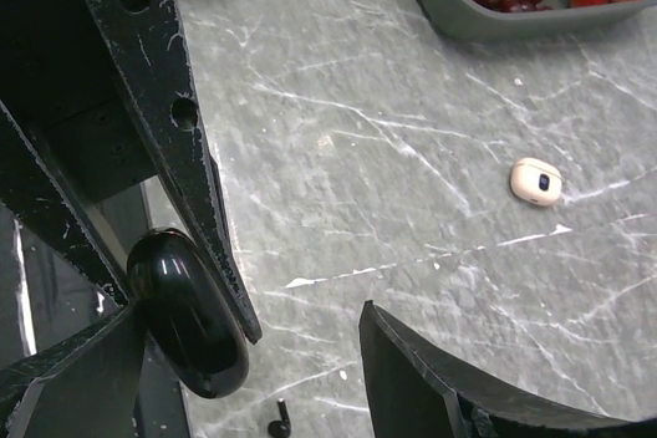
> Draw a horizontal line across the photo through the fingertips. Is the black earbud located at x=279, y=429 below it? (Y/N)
Y.
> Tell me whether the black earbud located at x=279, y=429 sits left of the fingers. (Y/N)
N.
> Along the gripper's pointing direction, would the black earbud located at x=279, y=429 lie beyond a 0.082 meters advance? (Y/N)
N.
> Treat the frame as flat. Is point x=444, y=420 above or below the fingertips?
Below.
